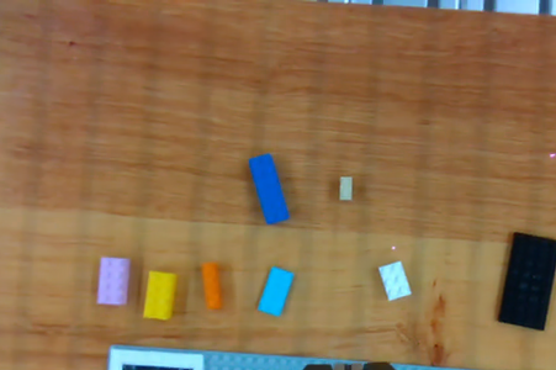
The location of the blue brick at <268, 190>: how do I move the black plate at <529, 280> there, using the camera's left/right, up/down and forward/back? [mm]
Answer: 183 millimetres to the left, 63 millimetres up, 0 millimetres back.
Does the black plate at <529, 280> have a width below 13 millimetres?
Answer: No.
